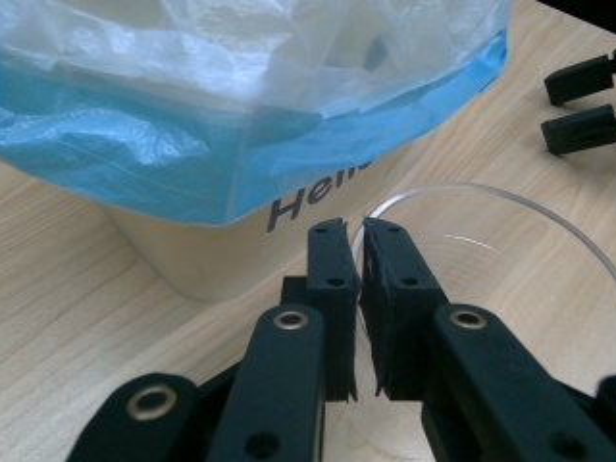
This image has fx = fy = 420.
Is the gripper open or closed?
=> The gripper looks closed or nearly closed, with its two black fingers close together.
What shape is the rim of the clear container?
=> The rim of the clear container is round.
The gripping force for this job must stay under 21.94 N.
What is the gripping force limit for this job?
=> 21.94 N
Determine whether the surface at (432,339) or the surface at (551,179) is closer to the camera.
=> the surface at (432,339)
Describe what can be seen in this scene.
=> A black gripper reaches over a light wood-grain surface, with its fingers at the edge of a clear round container. Behind it is a beige bin with dark lettering, lined with a white and blue plastic bag. More black parts show at the right edge.
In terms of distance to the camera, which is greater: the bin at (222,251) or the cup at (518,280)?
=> the cup
